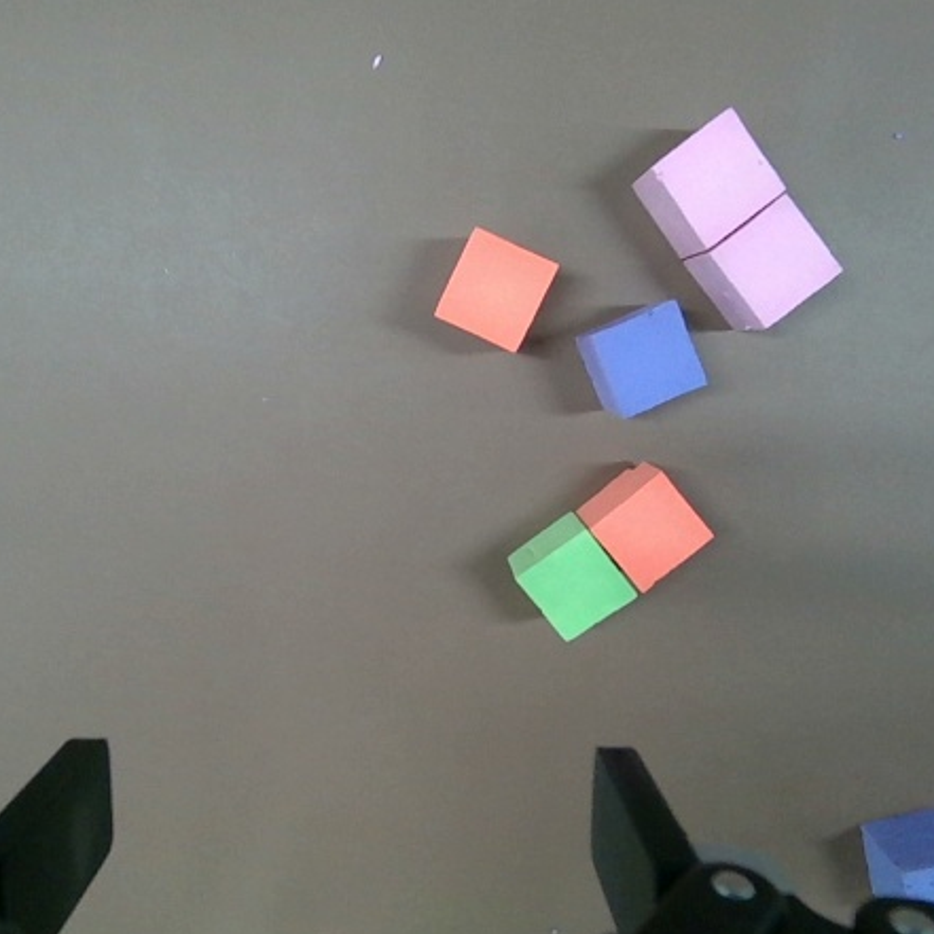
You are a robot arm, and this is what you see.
1. Measure the width of the orange block located at (498, 284) from the image. A rough figure will do.
Around 6 cm, I'd say.
